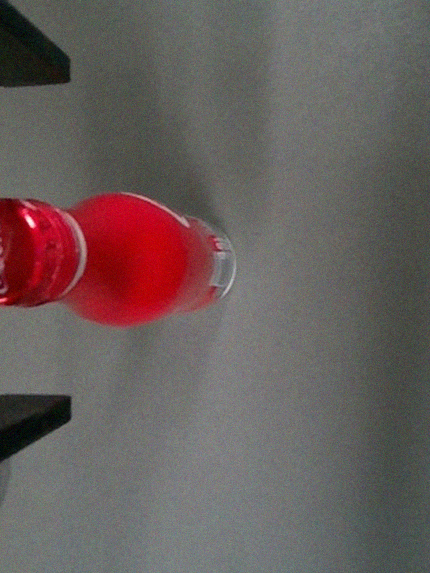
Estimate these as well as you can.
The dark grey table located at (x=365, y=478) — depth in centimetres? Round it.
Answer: 29 cm.
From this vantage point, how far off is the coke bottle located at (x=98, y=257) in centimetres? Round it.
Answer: 16 cm.
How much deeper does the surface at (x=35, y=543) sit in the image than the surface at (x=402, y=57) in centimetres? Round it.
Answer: 5 cm.
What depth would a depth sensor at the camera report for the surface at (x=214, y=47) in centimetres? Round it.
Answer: 29 cm.
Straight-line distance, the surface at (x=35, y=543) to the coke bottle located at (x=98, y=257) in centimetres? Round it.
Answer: 25 cm.
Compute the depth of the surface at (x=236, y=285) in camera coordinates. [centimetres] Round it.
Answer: 30 cm.
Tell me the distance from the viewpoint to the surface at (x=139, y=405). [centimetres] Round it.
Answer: 31 cm.
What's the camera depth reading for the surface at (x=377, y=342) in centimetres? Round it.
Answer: 28 cm.
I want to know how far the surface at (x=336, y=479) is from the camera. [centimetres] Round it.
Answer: 29 cm.
